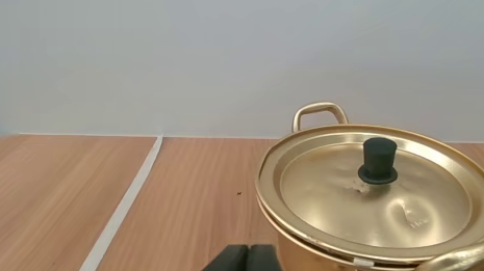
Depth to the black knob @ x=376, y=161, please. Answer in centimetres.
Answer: 27.1 cm
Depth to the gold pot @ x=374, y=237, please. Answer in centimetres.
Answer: 23.9 cm
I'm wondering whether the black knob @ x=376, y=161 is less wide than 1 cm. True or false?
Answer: false
